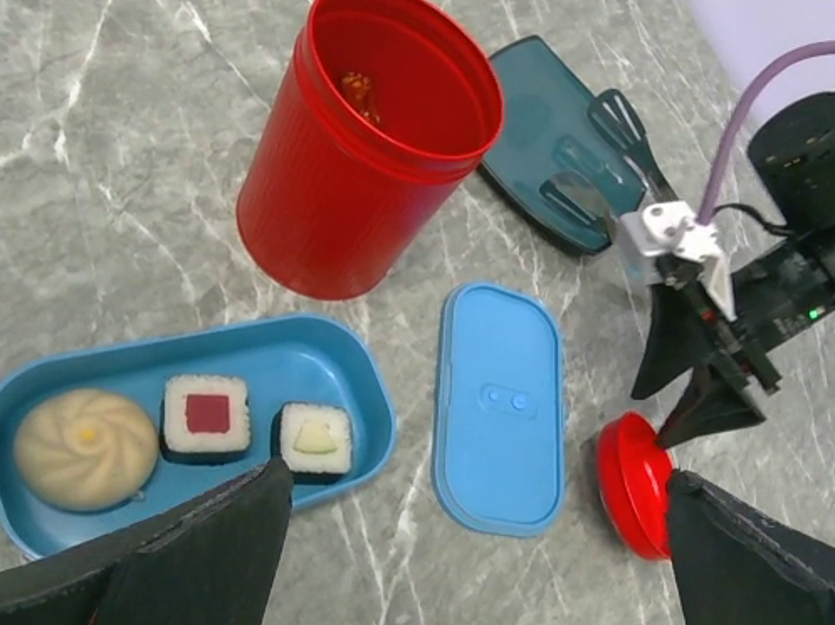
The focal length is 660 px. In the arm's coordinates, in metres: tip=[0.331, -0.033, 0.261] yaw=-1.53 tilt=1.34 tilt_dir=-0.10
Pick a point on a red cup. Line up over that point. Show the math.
Red cup: pixel (341, 190)
Where the gripper would land: (253, 603)
Gap right in the image ≈ -0.009 m (measured parallel to the ground, though from here the point appears right of the landing spot)
Gap up in the image ≈ 0.191 m
Image right, in the arm's axes = (cos(yaw), sin(yaw)) = (cos(-1.53), sin(-1.53)) = (0.041, -0.999)
Image up, in the arm's axes = (-sin(yaw), cos(yaw)) = (0.999, 0.041)
Move = gap right · image right + gap up · image up = -0.009 · (0.041, -0.999) + 0.191 · (0.999, 0.041) = (0.190, 0.017) m
New position = tip + move = (0.331, -0.033) + (0.190, 0.017) = (0.521, -0.016) m
Length of the move = √(0.190² + 0.017²) = 0.191 m
Lined up before the move (within 0.02 m)? 0.191 ≥ 0.02, so no
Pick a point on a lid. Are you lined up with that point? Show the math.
Lid: pixel (498, 432)
Where the gripper would land: (253, 603)
Gap right in the image ≈ 0.144 m
Gap up in the image ≈ 0.126 m
Image right, in the arm's axes = (cos(yaw), sin(yaw)) = (cos(-1.53), sin(-1.53)) = (0.041, -0.999)
Image up, in the arm's axes = (-sin(yaw), cos(yaw)) = (0.999, 0.041)
Move = gap right · image right + gap up · image up = 0.144 · (0.041, -0.999) + 0.126 · (0.999, 0.041) = (0.132, -0.139) m
New position = tip + move = (0.331, -0.033) + (0.132, -0.139) = (0.463, -0.172) m
Length of the move = √(0.132² + (-0.139)²) = 0.192 m
Lined up (within 0.02 m)? 0.192 ≥ 0.02, so no
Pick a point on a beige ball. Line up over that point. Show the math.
Beige ball: pixel (88, 449)
Where the gripper would land: (253, 603)
Gap right in the image ≈ -0.091 m
Gap up in the image ≈ 0.056 m
Image right, in the arm's axes = (cos(yaw), sin(yaw)) = (cos(-1.53), sin(-1.53)) = (0.041, -0.999)
Image up, in the arm's axes = (-sin(yaw), cos(yaw)) = (0.999, 0.041)
Move = gap right · image right + gap up · image up = -0.091 · (0.041, -0.999) + 0.056 · (0.999, 0.041) = (0.052, 0.093) m
New position = tip + move = (0.331, -0.033) + (0.052, 0.093) = (0.383, 0.060) m
Length of the move = √(0.052² + 0.093²) = 0.107 m
Lined up before the move (within 0.02 m)? 0.107 ≥ 0.02, so no
